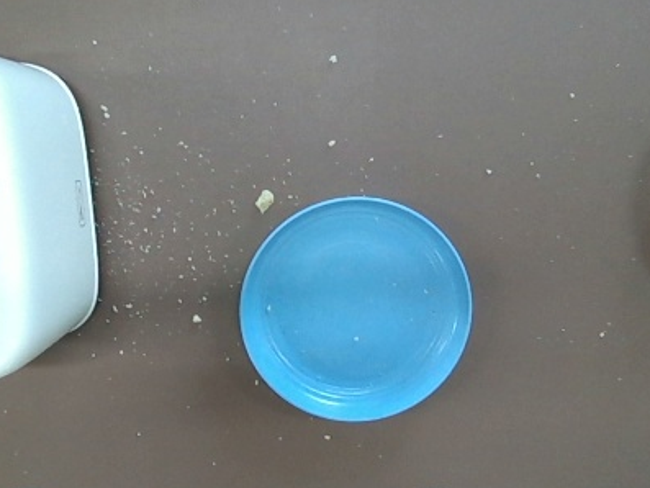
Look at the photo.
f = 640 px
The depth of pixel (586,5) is 544 mm.
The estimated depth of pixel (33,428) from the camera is 566 mm.
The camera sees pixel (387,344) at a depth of 566 mm.
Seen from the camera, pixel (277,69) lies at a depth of 534 mm.
